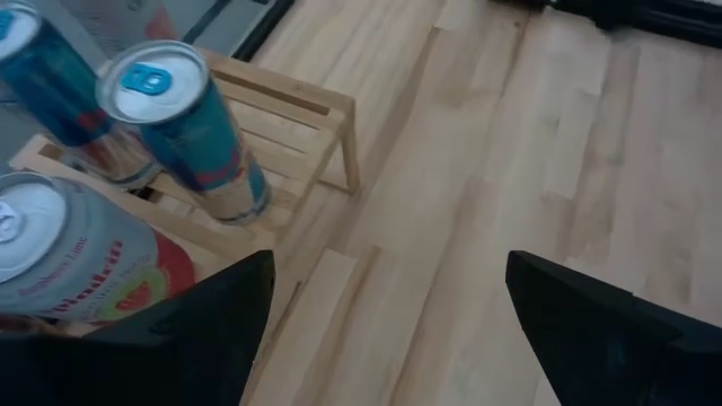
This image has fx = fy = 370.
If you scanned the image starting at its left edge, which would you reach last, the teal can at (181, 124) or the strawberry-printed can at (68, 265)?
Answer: the teal can
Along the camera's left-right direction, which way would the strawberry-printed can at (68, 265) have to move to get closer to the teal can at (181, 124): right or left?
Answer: right
